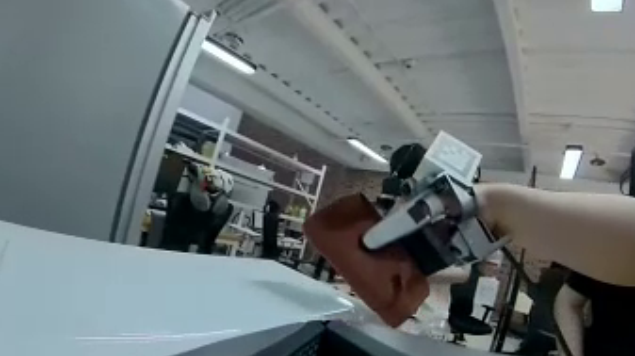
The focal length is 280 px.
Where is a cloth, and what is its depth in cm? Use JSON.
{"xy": [353, 257], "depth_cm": 30.3}
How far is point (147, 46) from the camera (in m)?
0.504
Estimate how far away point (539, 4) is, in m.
1.506
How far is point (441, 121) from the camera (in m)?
3.762
